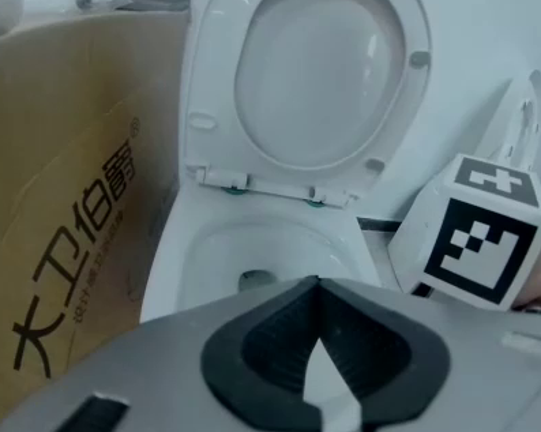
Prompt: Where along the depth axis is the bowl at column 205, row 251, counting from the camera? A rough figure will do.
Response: 39cm

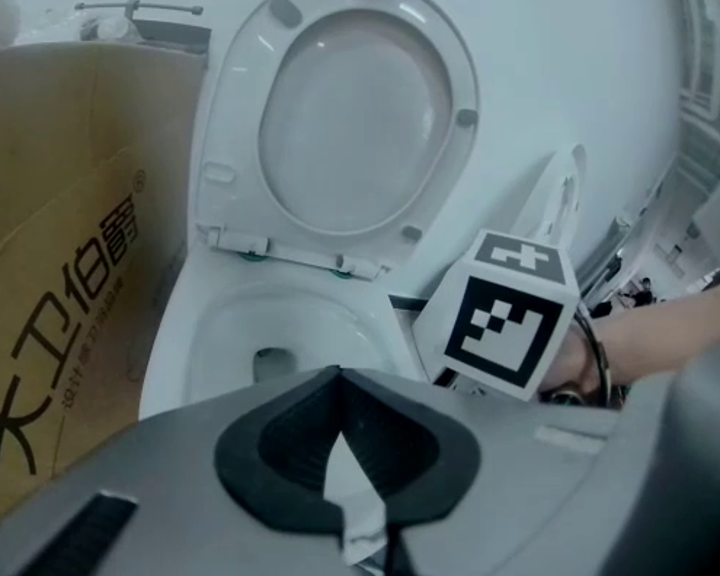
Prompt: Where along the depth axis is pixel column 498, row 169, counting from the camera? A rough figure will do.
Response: 61cm

